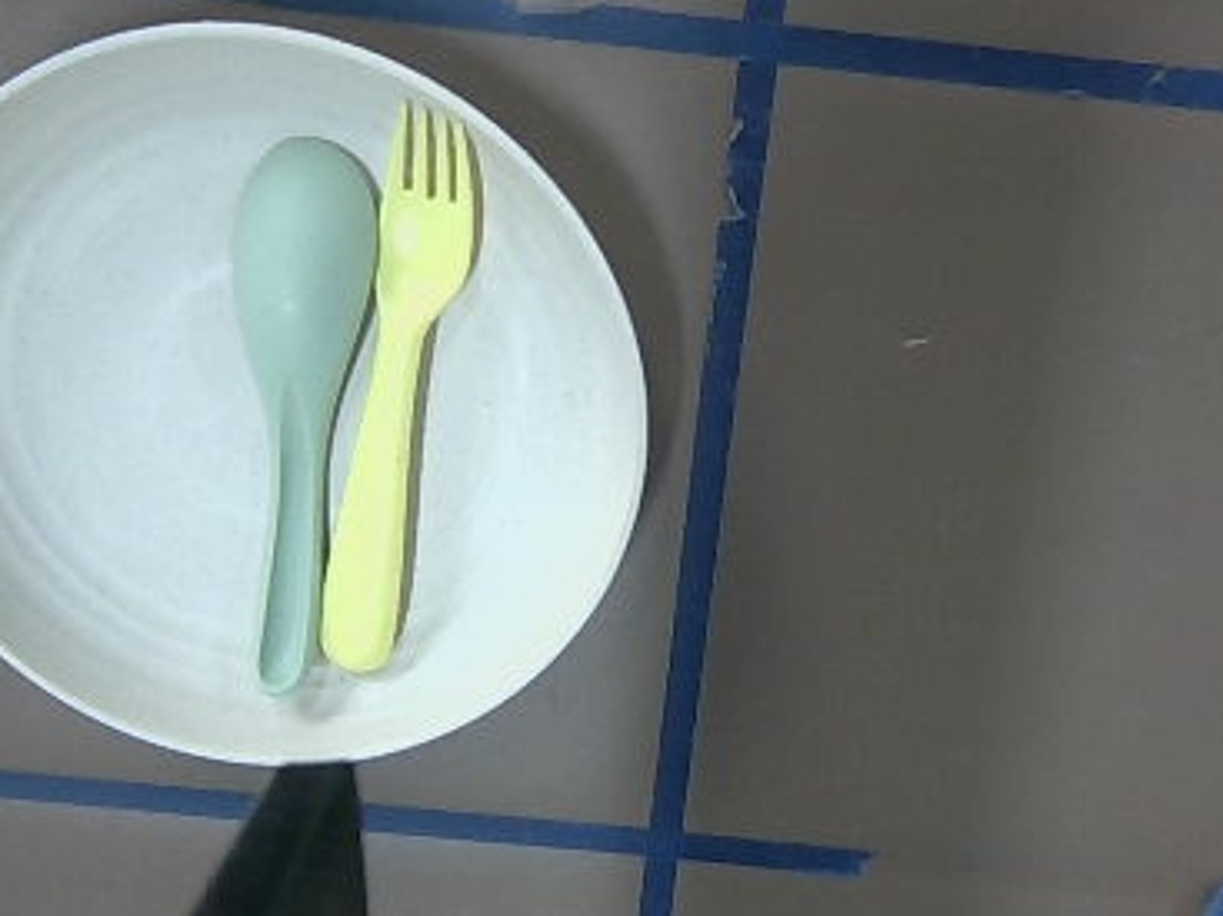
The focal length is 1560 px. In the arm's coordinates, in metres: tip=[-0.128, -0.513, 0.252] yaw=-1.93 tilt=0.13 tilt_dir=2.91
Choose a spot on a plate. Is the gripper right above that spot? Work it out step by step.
Plate: at (54, 371)
Where the gripper would land: (761, 238)
Offset right in the image ~ -0.188 m
Offset up in the image ~ -0.031 m
Image right, in the arm's axes = (cos(yaw), sin(yaw)) = (cos(-1.93), sin(-1.93)) = (-0.352, -0.936)
Image up, in the arm's axes = (-sin(yaw), cos(yaw)) = (0.936, -0.352)
Move = offset right * image right + offset up * image up = -0.188 * (-0.352, -0.936) + (-0.031) * (0.936, -0.352) = (0.037, 0.187) m
New position = tip + move = (-0.128, -0.513) + (0.037, 0.187) = (-0.091, -0.326) m
Length of the move = sqrt(0.037**2 + 0.187**2) = 0.191 m
Lined up (within 0.02 m)? 0.191 >= 0.02, so no
